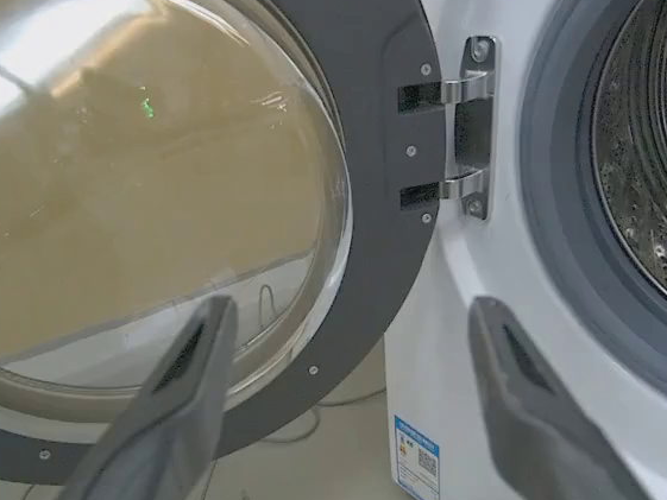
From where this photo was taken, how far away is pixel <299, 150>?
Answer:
0.345 m
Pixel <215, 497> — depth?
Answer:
0.732 m
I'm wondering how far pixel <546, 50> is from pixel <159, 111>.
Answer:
0.249 m
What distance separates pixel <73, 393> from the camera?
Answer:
0.360 m
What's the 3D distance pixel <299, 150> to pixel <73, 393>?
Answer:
0.206 m
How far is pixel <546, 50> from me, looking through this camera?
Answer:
0.385 m
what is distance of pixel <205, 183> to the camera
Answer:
0.341 m
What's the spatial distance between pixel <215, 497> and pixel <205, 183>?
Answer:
0.535 m
